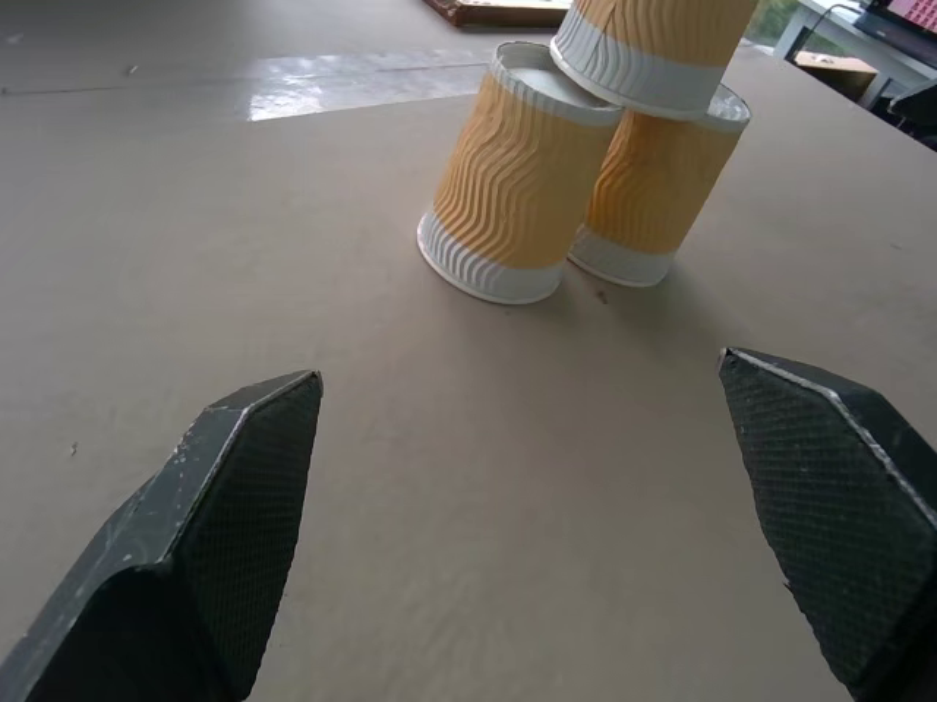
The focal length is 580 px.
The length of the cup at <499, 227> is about 3.6 inches.
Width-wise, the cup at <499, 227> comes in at 2.2 inches.
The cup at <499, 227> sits 9.0 inches from the camera.
